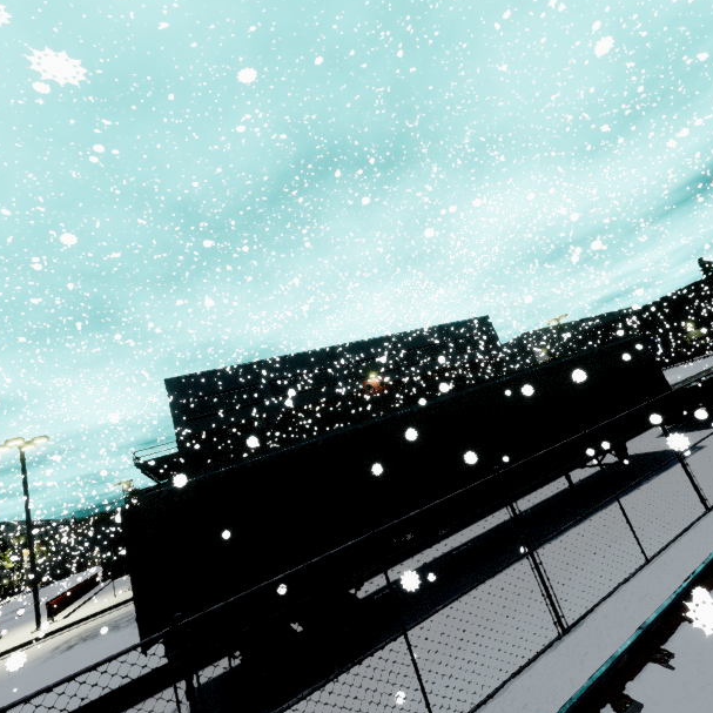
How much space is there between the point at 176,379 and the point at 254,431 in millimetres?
9108

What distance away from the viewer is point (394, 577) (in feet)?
33.7

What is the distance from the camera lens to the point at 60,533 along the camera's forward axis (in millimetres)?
80880

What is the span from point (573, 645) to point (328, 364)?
3719cm

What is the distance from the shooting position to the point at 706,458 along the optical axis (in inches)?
420

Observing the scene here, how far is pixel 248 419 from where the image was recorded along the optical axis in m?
36.1

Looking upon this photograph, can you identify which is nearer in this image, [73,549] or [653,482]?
[653,482]

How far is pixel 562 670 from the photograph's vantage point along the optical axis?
4.11 meters

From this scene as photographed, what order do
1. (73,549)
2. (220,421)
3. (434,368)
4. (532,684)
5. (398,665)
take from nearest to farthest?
1. (532,684)
2. (398,665)
3. (220,421)
4. (434,368)
5. (73,549)

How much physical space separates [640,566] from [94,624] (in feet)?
73.1

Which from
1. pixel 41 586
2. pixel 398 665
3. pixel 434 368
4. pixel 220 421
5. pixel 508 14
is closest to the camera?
pixel 398 665

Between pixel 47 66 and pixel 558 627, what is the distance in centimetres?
692

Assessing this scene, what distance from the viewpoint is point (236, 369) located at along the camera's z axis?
37.4m

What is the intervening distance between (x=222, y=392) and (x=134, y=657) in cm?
2751

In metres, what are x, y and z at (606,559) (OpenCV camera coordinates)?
(4.24, 3.46, 6.37)

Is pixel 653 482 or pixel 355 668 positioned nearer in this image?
pixel 355 668

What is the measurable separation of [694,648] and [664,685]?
0.63 m

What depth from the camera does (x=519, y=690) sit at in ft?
13.5

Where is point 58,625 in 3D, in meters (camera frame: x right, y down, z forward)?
(-14.91, 13.47, 19.28)

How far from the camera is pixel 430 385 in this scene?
44683mm

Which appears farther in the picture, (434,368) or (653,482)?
(434,368)

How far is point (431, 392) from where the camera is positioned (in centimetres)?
4466

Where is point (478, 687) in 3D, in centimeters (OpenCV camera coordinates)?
(144, 393, 450)
